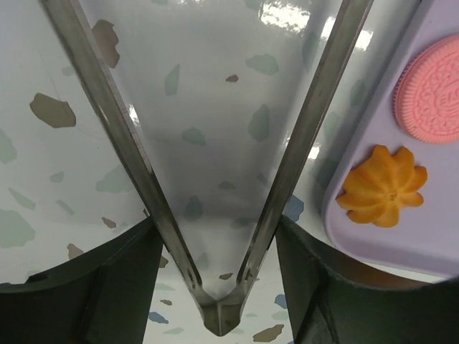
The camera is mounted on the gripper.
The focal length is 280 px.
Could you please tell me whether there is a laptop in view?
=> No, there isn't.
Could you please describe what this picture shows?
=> A gripper is held over a pale speckled surface, beside a light purple tray holding a round pink item and an orange star-like item.
How far should the jaws open to grab the orange star at (384, 186)? Answer in cm.
=> 4.1 cm wide.
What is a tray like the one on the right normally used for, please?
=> A tray is normally used for holding or carrying items such as food.
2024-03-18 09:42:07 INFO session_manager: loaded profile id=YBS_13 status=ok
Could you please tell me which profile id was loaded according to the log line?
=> The loaded profile id is YBS_13.
